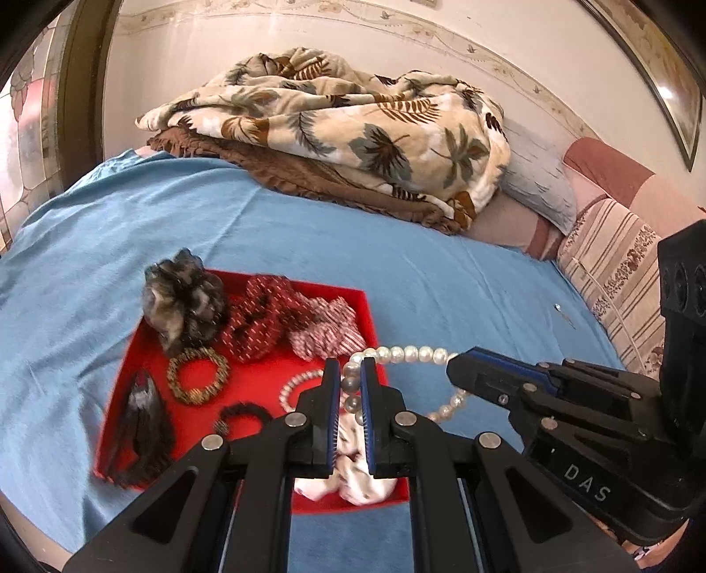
Would you say the grey scrunchie at 185,299 or the blue sheet at 397,273 is farther from the camera? Return JSON. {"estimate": "blue sheet"}
depth of the red dotted scrunchie at 260,321
Report lengths in cm. Return JSON. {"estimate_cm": 23.9}
Now find how far the red dotted scrunchie at 260,321 is from the blue sheet at 397,273. Report lengths in cm. Return JSON. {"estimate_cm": 25.4}
what's the real distance the red tray at 247,374 to the grey scrunchie at 185,299
Report lengths in cm. Return JSON. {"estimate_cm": 9.0}
Tell me how much more distant the surface at 548,116 is than the surface at 393,148. Report lengths in cm. Return JSON. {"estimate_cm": 16.6}
I'd like the distance from the camera to the white scrunchie at 353,480. Report lengths in cm. Return JSON. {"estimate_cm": 15.7}
